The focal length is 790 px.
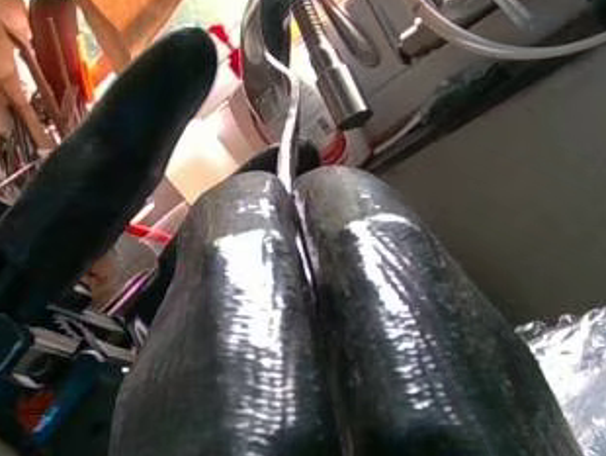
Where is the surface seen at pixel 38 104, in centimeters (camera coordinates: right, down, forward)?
(-26.7, -12.5, 75.3)

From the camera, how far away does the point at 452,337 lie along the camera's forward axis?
0.064 meters

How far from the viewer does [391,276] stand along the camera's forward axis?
0.068 meters

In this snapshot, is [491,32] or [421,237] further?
[491,32]

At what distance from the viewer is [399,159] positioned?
0.669m

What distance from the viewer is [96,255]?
203 millimetres

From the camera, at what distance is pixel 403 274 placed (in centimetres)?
6.8

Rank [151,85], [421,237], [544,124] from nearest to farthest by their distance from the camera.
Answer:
1. [421,237]
2. [151,85]
3. [544,124]

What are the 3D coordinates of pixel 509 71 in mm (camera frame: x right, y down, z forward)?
(152, -118, 601)

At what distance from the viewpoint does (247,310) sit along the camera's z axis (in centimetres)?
6.4

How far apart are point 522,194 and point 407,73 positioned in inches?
6.10

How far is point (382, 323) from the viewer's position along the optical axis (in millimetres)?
64

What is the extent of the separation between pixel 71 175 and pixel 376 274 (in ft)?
0.473

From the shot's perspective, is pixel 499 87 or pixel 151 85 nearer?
pixel 151 85

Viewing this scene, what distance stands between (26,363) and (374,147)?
556 mm

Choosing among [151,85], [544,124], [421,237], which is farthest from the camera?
[544,124]

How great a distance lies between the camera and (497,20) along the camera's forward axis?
0.598m

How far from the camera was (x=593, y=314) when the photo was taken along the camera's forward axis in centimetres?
18.0

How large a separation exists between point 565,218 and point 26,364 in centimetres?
51.3

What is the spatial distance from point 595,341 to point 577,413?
0.021m

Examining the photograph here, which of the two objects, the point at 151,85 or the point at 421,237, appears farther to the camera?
the point at 151,85

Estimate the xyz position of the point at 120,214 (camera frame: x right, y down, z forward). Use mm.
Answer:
(-48, -4, 199)

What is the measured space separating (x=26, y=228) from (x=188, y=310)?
0.480 ft
